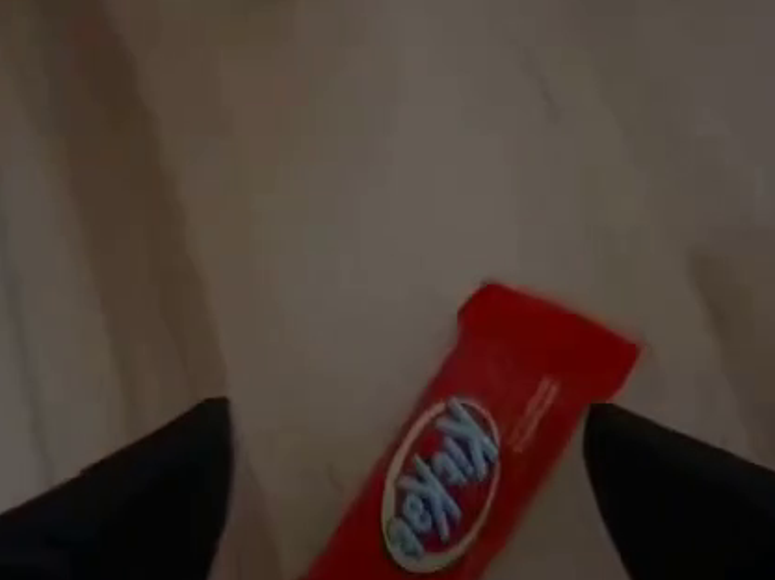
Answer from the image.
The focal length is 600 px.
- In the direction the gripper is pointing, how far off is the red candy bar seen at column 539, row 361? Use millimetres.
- 21 millimetres
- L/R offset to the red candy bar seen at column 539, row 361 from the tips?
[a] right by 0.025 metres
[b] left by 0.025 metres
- [a]
